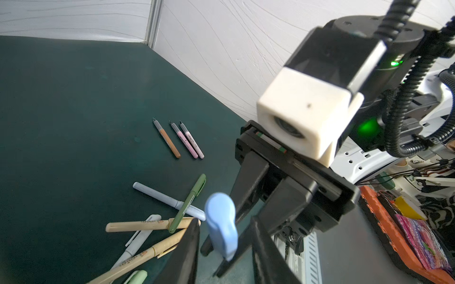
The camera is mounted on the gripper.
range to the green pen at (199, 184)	0.326 metres
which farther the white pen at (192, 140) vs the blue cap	the white pen
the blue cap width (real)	0.012 metres
